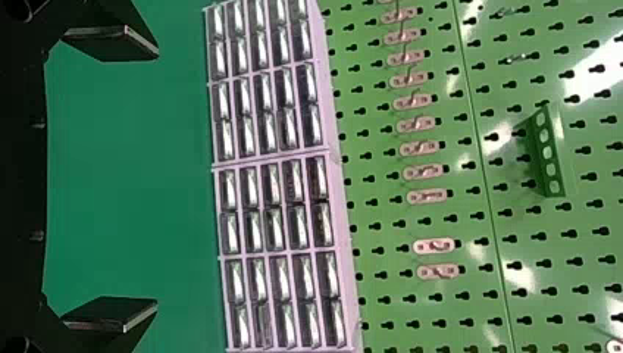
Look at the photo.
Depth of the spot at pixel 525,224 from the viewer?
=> 59.6cm
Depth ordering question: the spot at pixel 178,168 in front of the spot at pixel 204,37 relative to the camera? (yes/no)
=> yes
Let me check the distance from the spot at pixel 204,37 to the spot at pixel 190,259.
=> 43.1cm
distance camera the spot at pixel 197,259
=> 51.5cm
